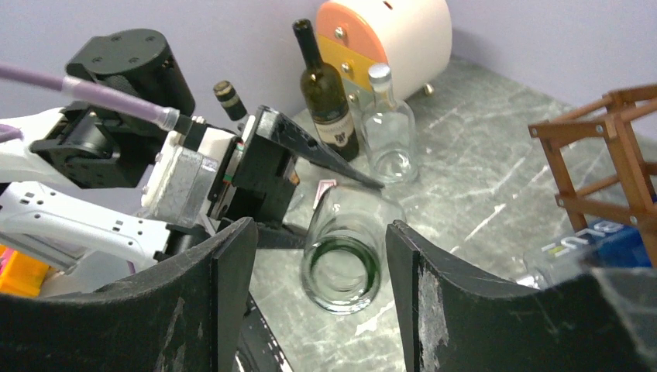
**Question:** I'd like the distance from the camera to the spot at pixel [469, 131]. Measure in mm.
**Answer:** 683 millimetres from the camera.

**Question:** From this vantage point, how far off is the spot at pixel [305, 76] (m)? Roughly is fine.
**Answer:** Somewhere near 0.57 metres.

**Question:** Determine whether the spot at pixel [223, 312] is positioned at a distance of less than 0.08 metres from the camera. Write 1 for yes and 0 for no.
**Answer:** 0

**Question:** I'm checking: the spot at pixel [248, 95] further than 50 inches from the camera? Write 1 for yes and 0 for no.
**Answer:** 0

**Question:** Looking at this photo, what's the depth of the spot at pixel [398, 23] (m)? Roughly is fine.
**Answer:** About 0.58 metres from the camera.

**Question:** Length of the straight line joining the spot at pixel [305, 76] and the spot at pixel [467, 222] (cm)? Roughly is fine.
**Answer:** Close to 37 centimetres.

